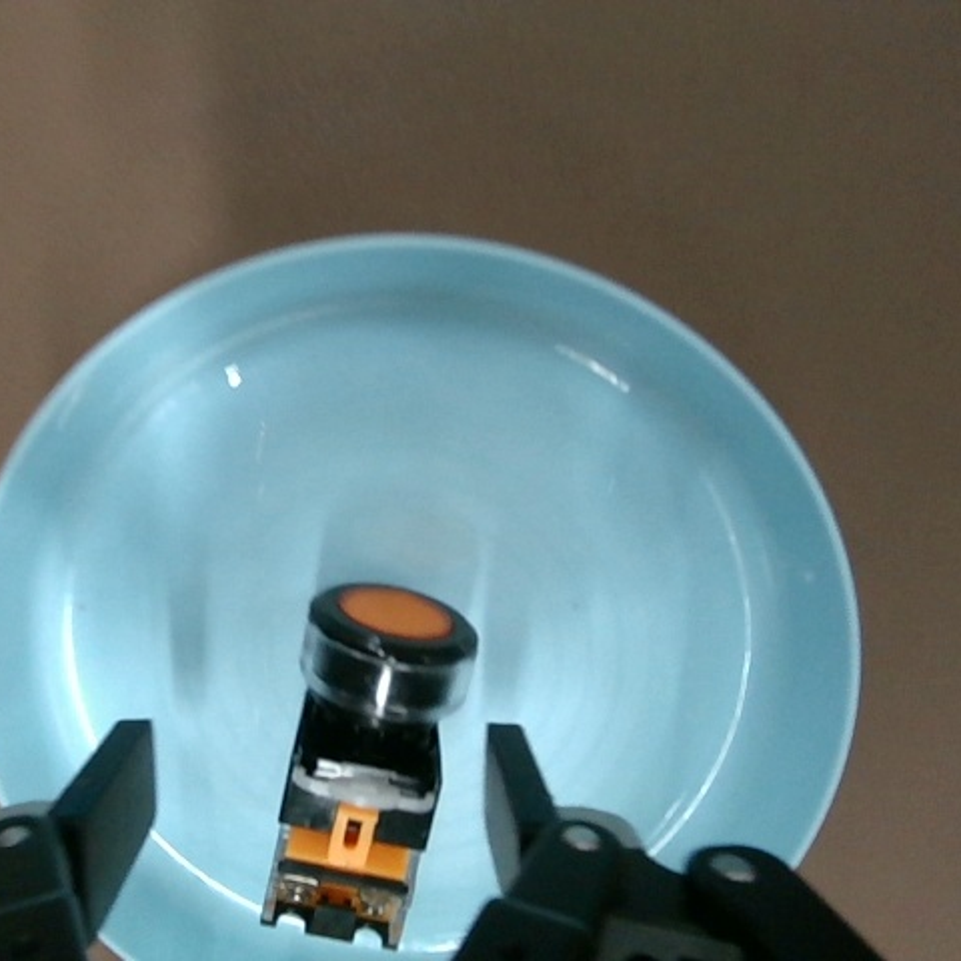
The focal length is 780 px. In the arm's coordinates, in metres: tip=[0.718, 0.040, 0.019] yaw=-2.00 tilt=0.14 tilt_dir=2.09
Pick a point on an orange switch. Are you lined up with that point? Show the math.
Orange switch: pixel (365, 771)
Where the gripper would land: (317, 782)
Offset right in the image ~ 0.011 m
Offset up in the image ~ 0.014 m
Image right, in the arm's axes = (cos(yaw), sin(yaw)) = (cos(-2.00), sin(-2.00)) = (-0.416, -0.909)
Image up, in the arm's axes = (-sin(yaw), cos(yaw)) = (0.909, -0.416)
Move = offset right * image right + offset up * image up = 0.011 * (-0.416, -0.909) + 0.014 * (0.909, -0.416) = (0.008, -0.016) m
New position = tip + move = (0.718, 0.040) + (0.008, -0.016) = (0.726, 0.024) m
Distance to move = sqrt(0.008**2 + (-0.016)**2) = 0.018 m
Lined up (within 0.02 m)? 0.018 < 0.02, so yes
